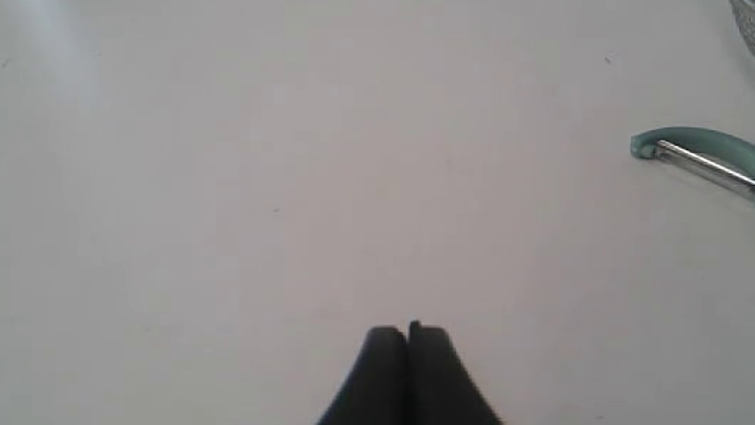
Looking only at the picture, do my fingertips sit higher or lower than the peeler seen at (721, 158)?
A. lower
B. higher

A.

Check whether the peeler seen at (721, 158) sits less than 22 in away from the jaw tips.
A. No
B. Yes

B.

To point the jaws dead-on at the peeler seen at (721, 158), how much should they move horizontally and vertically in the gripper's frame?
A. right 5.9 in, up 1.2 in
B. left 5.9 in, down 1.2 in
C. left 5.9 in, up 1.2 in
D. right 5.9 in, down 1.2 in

D.

